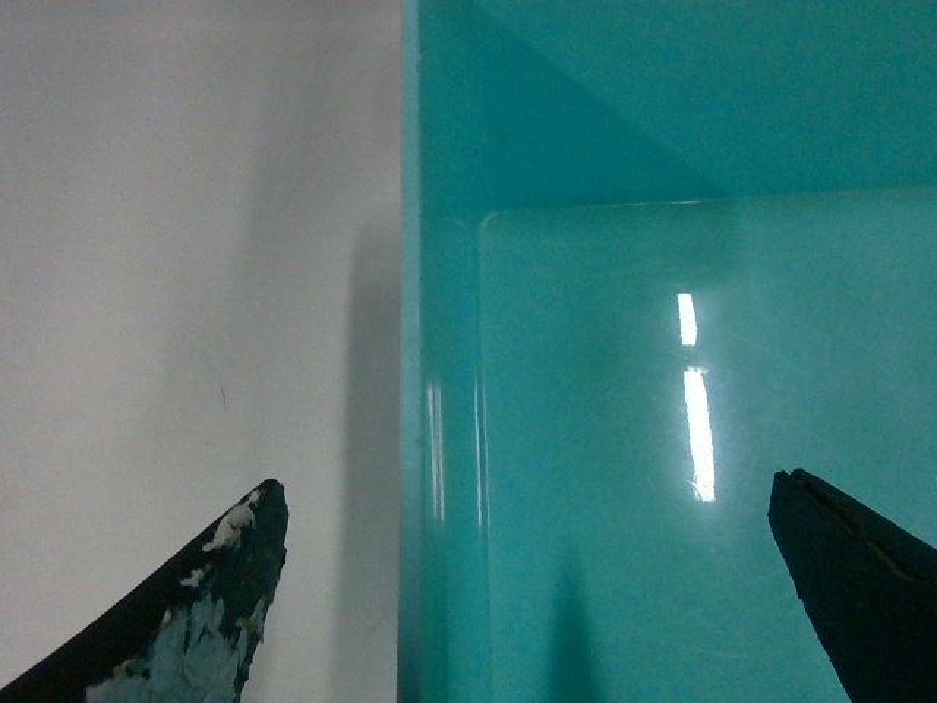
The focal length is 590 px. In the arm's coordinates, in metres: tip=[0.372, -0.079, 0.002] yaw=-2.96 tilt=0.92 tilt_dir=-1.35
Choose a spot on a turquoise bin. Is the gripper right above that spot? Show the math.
Turquoise bin: at (671, 198)
Spot straight below the gripper: (528, 544)
Offset right in the picture ≈ 0.060 m
Offset up in the picture ≈ 0.120 m
Picture right, in the arm's axes = (cos(yaw), sin(yaw)) = (cos(-2.96), sin(-2.96)) = (-0.984, -0.181)
Picture up, in the arm's axes = (-sin(yaw), cos(yaw)) = (0.181, -0.984)
Move = offset right · picture right + offset up · picture up = 0.060 · (-0.984, -0.181) + 0.120 · (0.181, -0.984) = (-0.037, -0.129) m
Target = tip + move = (0.372, -0.079) + (-0.037, -0.129) = (0.335, -0.208) m
Distance to move = √((-0.037)² + (-0.129)²) = 0.134 m
Lined up (within 0.02 m)? 0.134 ≥ 0.02, so no
